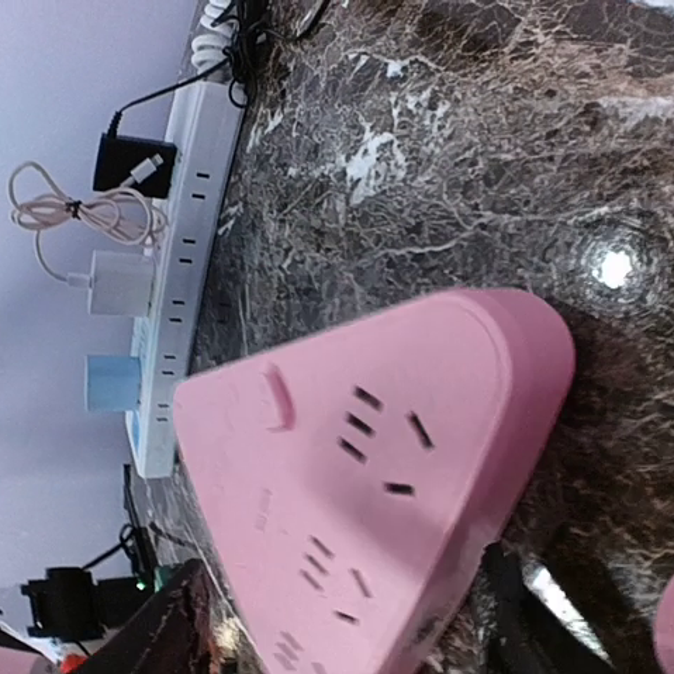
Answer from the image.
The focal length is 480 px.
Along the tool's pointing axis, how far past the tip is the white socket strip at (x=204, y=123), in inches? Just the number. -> 8.5
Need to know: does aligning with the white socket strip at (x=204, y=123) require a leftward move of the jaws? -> yes
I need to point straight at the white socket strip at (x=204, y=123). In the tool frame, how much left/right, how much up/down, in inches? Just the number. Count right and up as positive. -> [-3.1, 3.6]
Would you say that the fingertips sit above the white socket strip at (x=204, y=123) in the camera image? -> no
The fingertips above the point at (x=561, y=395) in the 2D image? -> no
